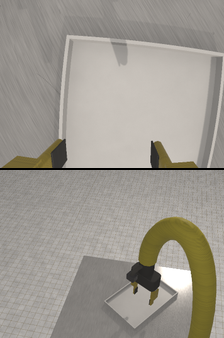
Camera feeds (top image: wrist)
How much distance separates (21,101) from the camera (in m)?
0.22

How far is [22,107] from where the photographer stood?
0.715ft

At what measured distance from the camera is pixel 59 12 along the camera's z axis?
0.692ft

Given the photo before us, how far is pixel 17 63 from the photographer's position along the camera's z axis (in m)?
0.22

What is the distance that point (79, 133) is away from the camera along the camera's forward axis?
0.695 feet

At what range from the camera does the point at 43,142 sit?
0.22 meters

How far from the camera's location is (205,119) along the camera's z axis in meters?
0.20

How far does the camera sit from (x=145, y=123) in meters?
0.21
